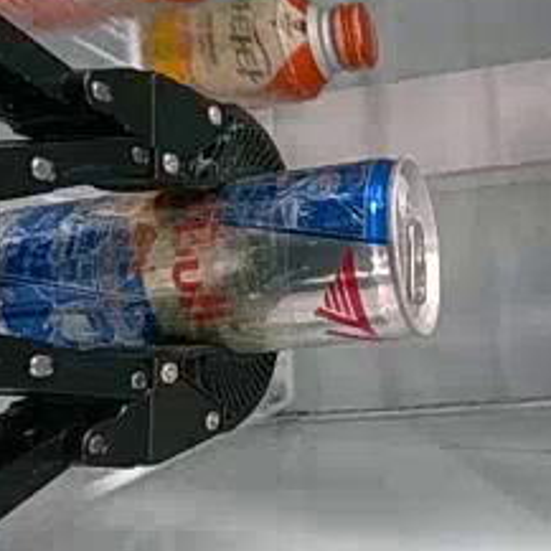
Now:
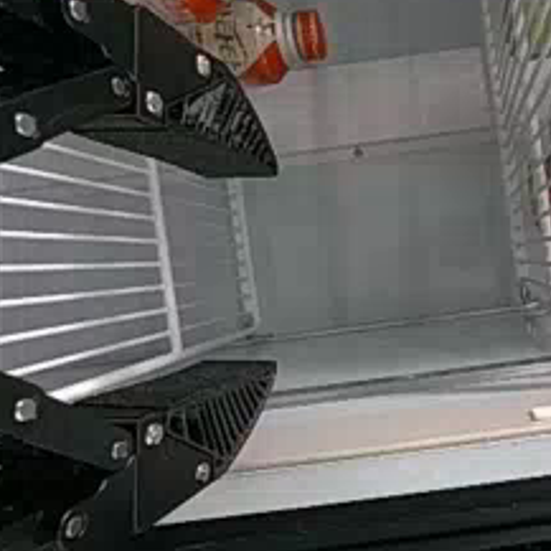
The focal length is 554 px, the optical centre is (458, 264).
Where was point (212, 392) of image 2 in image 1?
on the gripper
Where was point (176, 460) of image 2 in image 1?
on the gripper
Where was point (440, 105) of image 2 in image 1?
[522, 128]
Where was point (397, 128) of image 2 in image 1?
[467, 157]
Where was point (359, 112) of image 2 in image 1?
[421, 138]
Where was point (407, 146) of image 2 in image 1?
[479, 179]
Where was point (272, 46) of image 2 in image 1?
[303, 50]
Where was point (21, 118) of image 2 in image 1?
on the gripper
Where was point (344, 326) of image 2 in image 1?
[394, 403]
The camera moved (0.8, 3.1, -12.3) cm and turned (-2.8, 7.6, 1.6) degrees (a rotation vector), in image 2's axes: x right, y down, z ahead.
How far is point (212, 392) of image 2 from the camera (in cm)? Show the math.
In image 1: it moves with the camera, so can't triangulate
Depth ≈ 15.0 cm
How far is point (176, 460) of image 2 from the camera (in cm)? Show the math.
In image 1: it moves with the camera, so can't triangulate
Depth ≈ 12.6 cm
